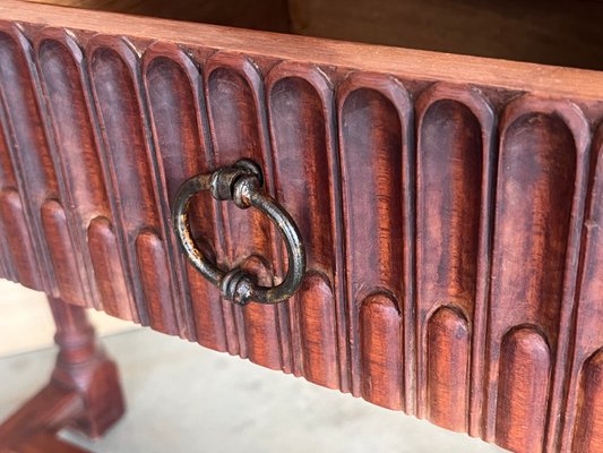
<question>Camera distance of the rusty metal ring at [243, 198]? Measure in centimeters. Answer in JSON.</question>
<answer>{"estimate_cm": 42.4}</answer>
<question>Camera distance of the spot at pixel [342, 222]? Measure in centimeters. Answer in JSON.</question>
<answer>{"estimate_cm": 42.6}</answer>
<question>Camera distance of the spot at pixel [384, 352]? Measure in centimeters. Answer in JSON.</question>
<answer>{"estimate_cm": 44.4}</answer>
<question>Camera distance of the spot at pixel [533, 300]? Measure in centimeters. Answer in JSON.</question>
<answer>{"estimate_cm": 40.3}</answer>
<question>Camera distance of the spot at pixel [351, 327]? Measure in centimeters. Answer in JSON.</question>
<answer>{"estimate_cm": 44.8}</answer>
